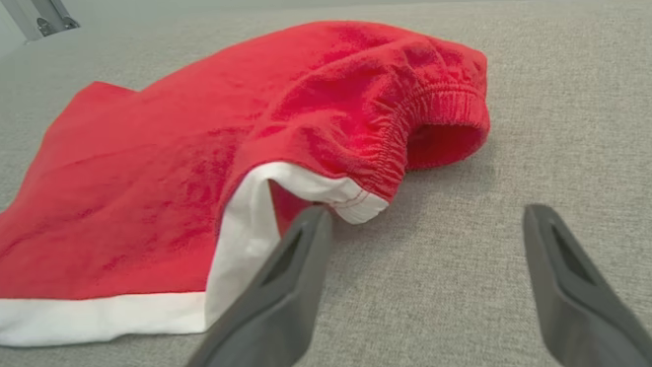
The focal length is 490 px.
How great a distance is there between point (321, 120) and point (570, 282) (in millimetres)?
127

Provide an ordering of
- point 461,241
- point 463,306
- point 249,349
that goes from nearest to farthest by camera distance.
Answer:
point 249,349 < point 463,306 < point 461,241

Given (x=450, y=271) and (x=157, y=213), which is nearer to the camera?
(x=450, y=271)

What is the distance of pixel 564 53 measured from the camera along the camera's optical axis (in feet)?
0.986

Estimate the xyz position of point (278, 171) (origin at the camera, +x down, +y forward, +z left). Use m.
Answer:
(-0.004, 0.177, 0.016)

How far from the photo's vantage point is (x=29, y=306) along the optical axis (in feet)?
0.828

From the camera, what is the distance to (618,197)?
0.203 meters

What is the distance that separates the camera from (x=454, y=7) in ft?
1.379

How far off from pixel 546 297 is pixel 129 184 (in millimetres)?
210

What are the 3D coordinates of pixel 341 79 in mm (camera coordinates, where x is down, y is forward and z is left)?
(-43, 204, -7)

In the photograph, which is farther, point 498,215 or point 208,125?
point 208,125

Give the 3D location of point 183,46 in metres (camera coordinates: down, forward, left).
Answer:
(-0.123, 0.467, 0.126)

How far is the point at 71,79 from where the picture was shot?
1.558 feet

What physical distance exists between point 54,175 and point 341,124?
0.504 feet

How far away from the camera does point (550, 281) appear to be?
85mm

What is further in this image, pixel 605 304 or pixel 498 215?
pixel 498 215

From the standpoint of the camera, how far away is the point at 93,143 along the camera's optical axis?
263 millimetres

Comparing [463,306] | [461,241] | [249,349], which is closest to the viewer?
[249,349]

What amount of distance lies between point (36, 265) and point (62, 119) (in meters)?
0.092

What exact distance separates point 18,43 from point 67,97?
72.1cm

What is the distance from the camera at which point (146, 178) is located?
0.245 meters

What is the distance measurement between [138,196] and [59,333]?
0.071m

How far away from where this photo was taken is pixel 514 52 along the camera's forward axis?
12.42 inches
